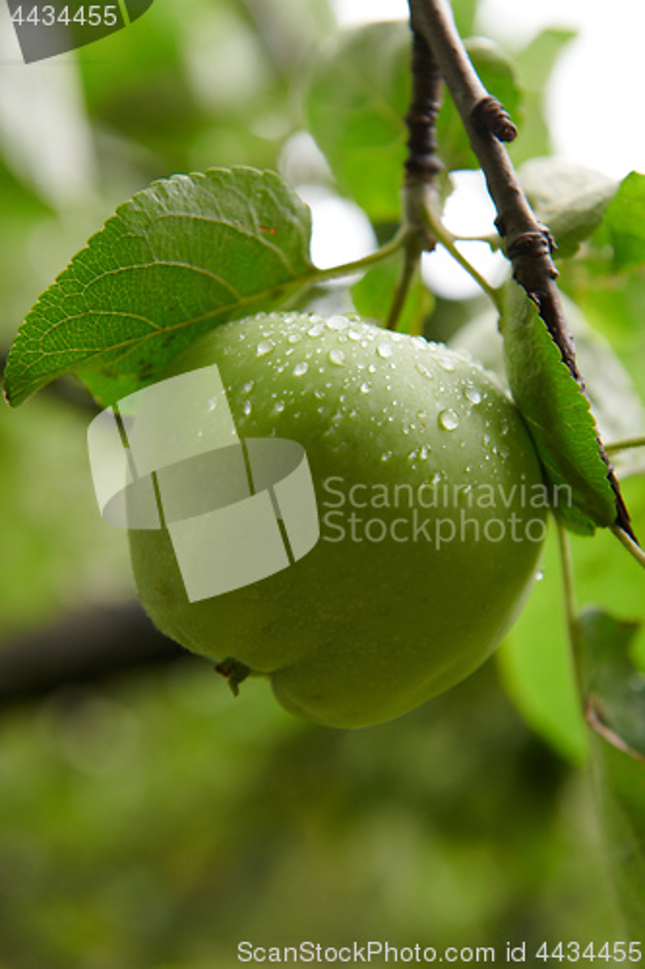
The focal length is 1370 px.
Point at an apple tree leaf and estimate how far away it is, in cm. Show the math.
Position in the image: (556, 417)
Edges: (508, 283), (595, 528)
Size in the image = √((595 - 508)² + (528 - 283)²) = 260 px
True size ≈ 4.4 cm
Distance = focal length · true size / size in the image = 1370 · 4.4 / 260 = 23.2 cm
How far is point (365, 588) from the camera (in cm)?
23.2
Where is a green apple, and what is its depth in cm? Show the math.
Position in the image: (378, 520)
Edges: (347, 725), (382, 330)
Size in the image = √((382 - 347)² + (725 - 330)²) = 397 px
True size ≈ 6.8 cm
Distance = focal length · true size / size in the image = 1370 · 6.8 / 397 = 23.5 cm
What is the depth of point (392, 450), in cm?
23.0
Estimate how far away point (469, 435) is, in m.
0.24
